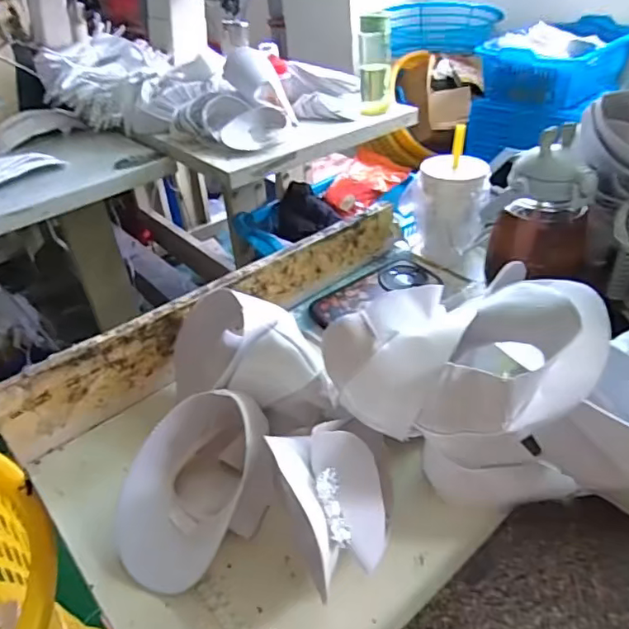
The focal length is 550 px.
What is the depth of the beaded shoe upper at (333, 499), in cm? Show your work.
Edges: (275, 436), (325, 602)
Real size ≈ 13.1 cm
Apparent size = √((325 - 275)² + (602 - 436)²) = 173 px
Depth = focal length · real size / apparent size = 550 · 13.1 / 173 = 41.6 cm
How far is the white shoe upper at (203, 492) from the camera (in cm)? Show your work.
Edges: (251, 399), (139, 585)
Real size ≈ 18.5 cm
Apparent size = √((251 - 139)² + (585 - 399)²) = 217 px
Depth = focal length · real size / apparent size = 550 · 18.5 / 217 = 46.9 cm
